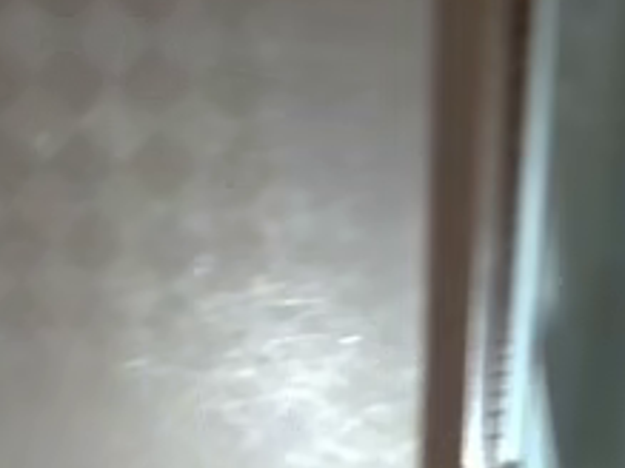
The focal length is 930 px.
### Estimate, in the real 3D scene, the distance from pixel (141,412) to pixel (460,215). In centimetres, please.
Straight line: 8.8 cm.

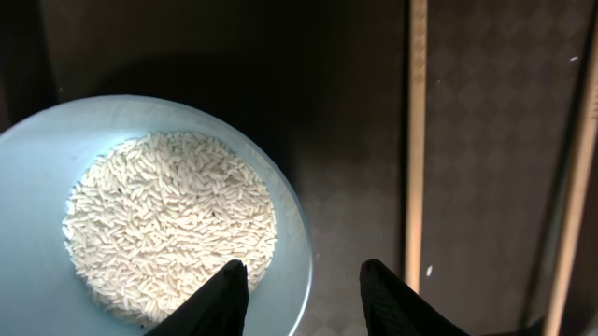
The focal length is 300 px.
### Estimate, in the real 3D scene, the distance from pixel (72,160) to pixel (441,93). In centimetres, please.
Straight line: 17.1 cm.

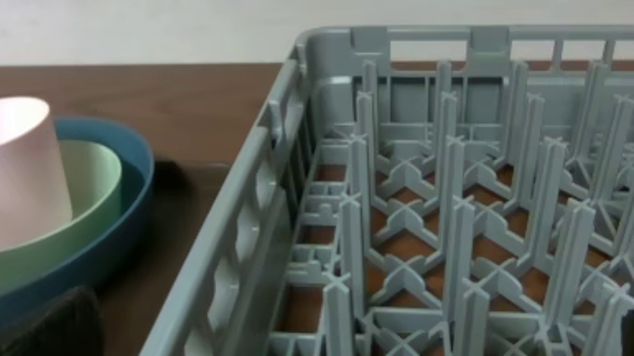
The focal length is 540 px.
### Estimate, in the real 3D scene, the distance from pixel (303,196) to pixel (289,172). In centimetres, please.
Straight line: 3.5 cm.

